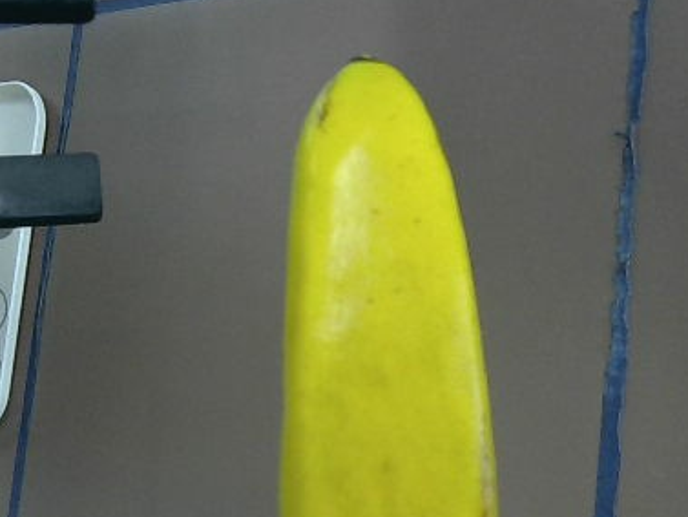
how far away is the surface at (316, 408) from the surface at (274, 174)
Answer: 401 millimetres
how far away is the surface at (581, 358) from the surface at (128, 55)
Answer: 373 millimetres
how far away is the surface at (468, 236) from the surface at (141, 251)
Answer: 231 millimetres
